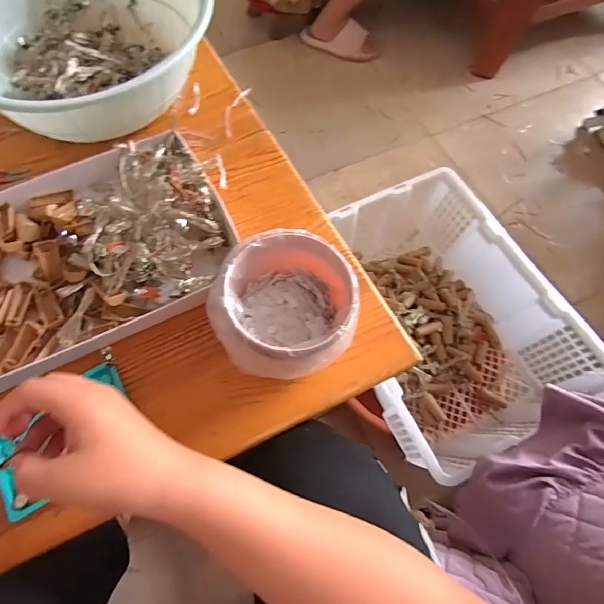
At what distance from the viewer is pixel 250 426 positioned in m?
0.39

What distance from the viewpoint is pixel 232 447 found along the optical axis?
1.249 ft

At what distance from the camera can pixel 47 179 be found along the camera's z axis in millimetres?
447

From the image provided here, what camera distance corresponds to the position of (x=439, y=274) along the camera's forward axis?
0.91 meters

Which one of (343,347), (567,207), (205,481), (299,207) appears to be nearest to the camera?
(205,481)

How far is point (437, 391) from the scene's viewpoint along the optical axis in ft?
2.67

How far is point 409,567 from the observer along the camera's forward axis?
0.28 metres

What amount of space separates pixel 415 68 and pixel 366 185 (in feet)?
1.73

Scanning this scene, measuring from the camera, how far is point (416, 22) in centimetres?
135.0

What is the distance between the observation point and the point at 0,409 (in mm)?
242

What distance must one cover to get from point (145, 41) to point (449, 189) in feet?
1.99

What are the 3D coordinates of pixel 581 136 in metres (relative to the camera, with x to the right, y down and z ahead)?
(0.805, -0.488, 1.321)

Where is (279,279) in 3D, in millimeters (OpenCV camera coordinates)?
(-26, -24, 429)

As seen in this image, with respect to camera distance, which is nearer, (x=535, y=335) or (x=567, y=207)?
(x=535, y=335)

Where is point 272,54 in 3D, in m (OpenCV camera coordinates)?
(-0.107, -0.840, 1.380)

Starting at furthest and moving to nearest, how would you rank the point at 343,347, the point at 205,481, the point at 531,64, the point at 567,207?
the point at 531,64, the point at 567,207, the point at 343,347, the point at 205,481

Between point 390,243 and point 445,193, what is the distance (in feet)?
0.48

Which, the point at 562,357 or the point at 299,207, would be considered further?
the point at 562,357

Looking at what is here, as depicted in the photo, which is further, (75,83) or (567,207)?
(567,207)

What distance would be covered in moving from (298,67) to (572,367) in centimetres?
117.6

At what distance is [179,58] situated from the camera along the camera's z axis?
1.503 ft

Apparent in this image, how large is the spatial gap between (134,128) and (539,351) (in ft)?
2.56

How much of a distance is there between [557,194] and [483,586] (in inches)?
41.06
